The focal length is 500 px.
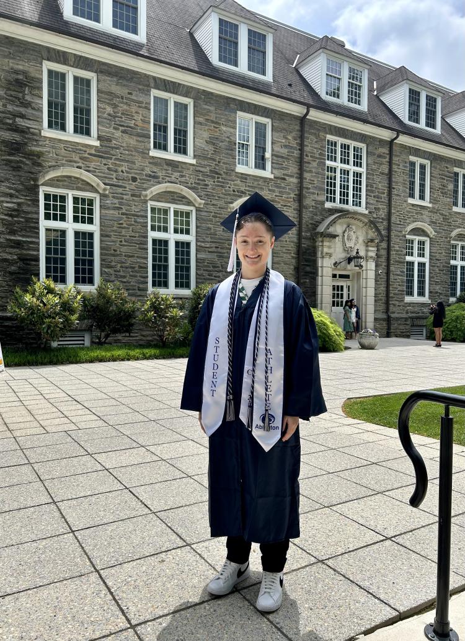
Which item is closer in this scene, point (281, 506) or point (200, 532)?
point (281, 506)

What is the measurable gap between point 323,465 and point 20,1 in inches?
633

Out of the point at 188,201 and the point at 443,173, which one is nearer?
the point at 188,201

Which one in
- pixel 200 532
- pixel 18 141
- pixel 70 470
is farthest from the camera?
pixel 18 141

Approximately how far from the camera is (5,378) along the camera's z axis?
33.5 feet

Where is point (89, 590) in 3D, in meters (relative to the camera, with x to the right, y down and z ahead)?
(-0.80, 1.50, 2.79)

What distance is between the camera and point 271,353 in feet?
9.14

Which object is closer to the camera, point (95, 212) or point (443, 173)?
point (95, 212)

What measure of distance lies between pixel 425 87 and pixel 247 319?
2525 centimetres

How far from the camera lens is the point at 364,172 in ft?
70.8

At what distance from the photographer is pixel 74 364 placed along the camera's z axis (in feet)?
41.3

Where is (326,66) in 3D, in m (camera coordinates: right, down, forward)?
(3.88, -10.50, 20.69)

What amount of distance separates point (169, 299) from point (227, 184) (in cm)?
525

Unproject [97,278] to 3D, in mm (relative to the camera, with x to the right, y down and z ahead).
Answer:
(-4179, -1310, 15438)

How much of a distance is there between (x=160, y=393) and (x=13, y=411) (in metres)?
2.44

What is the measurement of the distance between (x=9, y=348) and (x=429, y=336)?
17.7m

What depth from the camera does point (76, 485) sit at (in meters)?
4.35

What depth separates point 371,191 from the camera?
71.6 ft

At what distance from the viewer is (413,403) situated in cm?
250

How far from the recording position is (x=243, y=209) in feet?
10.0

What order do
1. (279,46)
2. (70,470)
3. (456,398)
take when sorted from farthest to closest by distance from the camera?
(279,46) > (70,470) > (456,398)

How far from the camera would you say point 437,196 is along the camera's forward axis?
24.0 m

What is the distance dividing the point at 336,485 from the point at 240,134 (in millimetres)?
16090
